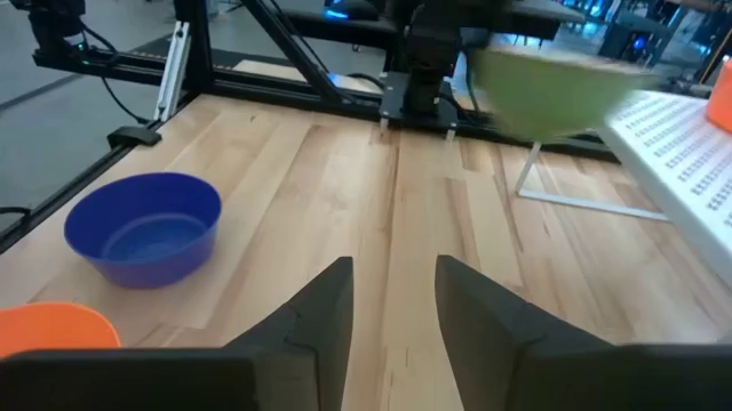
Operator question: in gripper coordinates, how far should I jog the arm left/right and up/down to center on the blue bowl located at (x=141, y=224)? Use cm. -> left by 22.9, down by 8.5
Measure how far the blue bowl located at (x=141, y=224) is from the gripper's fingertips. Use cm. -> 34.0
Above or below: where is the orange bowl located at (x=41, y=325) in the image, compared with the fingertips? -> Below
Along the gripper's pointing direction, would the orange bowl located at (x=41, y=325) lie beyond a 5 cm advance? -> Yes
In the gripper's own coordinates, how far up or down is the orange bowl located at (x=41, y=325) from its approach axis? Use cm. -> down by 10.0
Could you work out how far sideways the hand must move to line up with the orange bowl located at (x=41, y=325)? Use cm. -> left by 22.1
